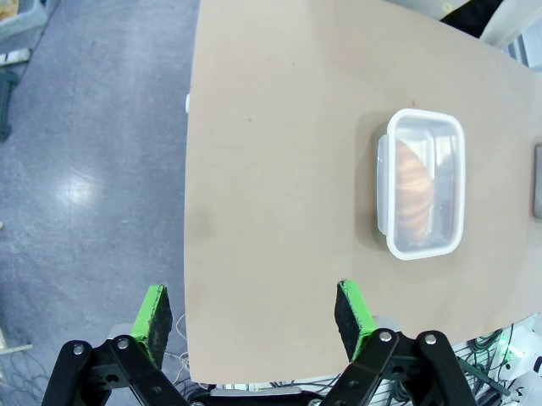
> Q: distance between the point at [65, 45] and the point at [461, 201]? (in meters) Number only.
1.613
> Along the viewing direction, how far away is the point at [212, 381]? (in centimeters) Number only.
41.1
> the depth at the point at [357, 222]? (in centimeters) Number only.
41.4
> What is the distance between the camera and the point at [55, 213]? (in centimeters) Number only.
118.2
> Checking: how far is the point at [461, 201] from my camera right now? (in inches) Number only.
15.4
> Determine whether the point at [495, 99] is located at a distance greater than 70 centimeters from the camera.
No.
